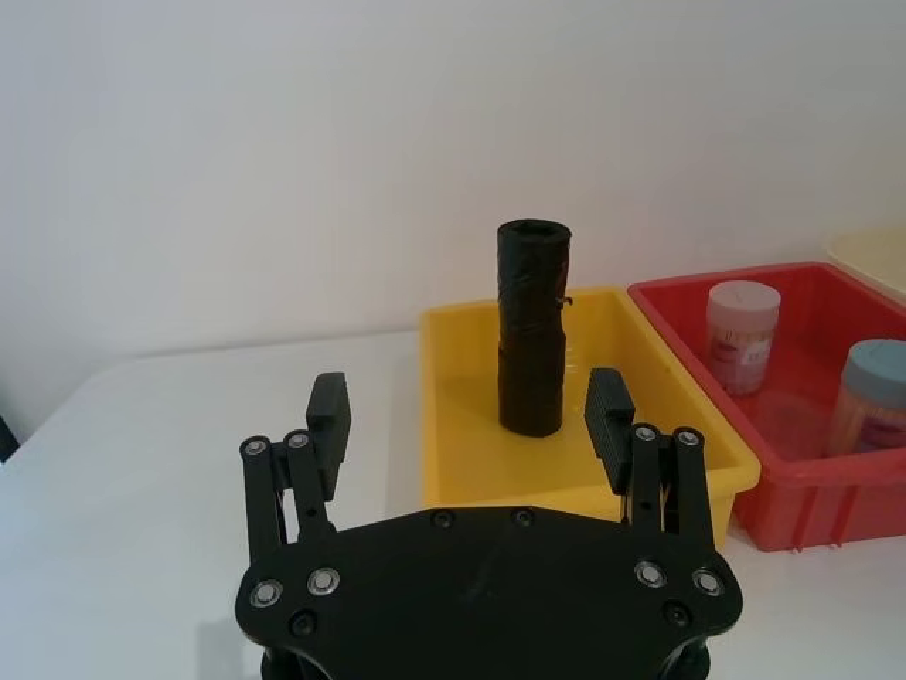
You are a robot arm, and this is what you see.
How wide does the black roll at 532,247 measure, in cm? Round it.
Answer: 4 cm
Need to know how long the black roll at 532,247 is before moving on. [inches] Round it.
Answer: 6 in
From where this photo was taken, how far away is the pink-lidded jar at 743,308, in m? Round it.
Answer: 0.40 m
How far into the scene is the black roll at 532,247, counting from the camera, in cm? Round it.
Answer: 35 cm
